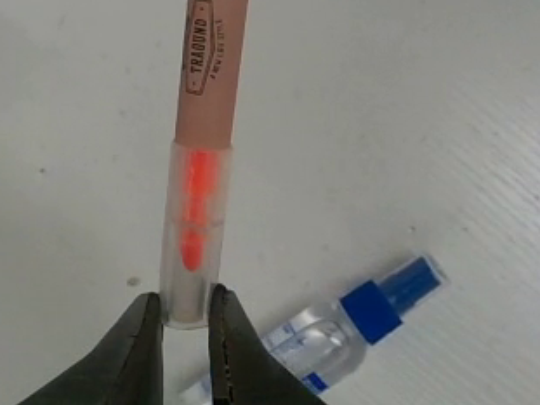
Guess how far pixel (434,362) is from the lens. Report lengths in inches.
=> 11.4 inches
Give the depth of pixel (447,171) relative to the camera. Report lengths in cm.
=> 29.5 centimetres
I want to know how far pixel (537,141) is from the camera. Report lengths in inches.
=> 11.5 inches
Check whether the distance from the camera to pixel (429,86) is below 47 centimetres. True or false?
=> true
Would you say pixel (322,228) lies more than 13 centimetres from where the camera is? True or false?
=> true
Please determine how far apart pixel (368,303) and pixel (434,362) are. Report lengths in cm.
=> 4.2 centimetres
